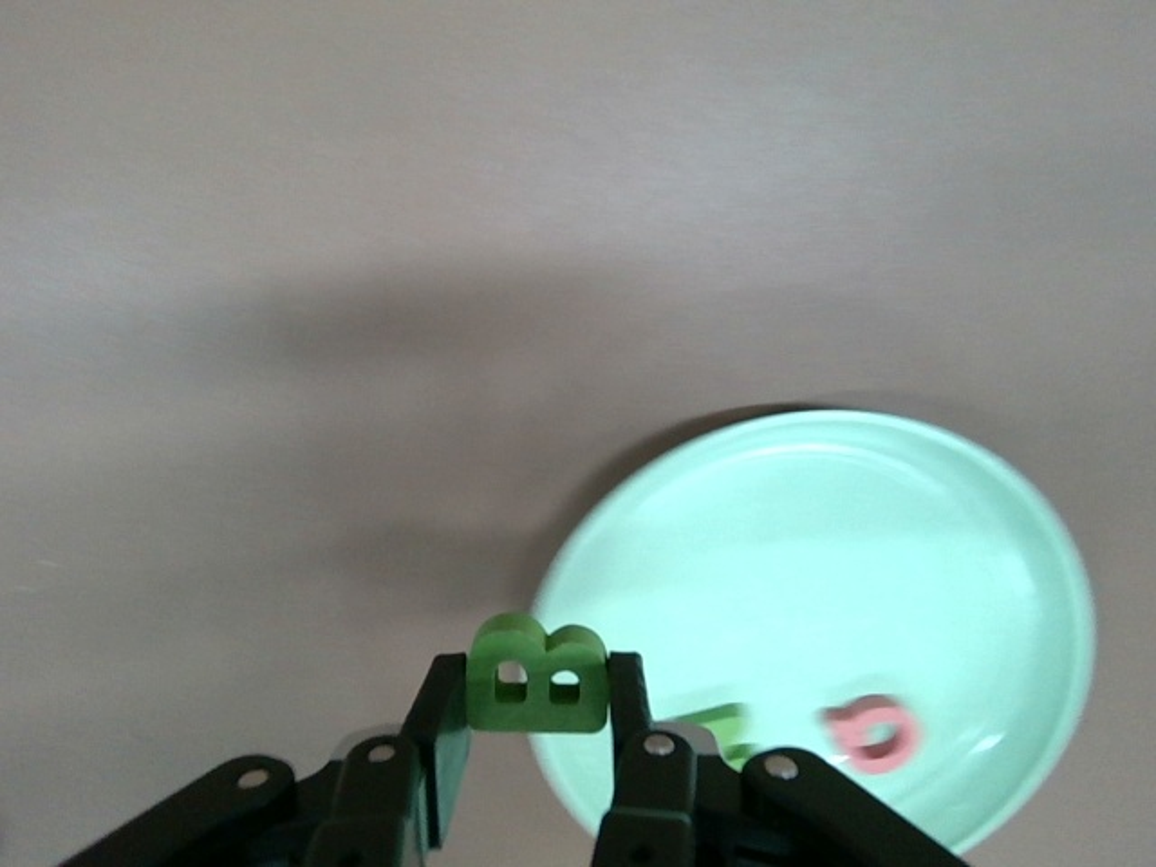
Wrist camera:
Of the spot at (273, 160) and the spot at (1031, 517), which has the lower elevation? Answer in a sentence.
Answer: The spot at (273, 160) is lower.
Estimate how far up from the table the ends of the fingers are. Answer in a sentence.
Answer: The tips are 99 millimetres up.
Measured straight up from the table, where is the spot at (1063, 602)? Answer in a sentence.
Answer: Its height is 22 millimetres.
